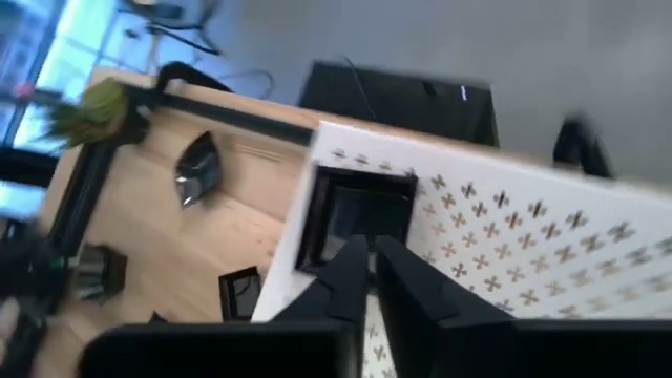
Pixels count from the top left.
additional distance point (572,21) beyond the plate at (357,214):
915 mm.
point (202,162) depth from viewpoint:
468 mm.
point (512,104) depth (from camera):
1135 mm.
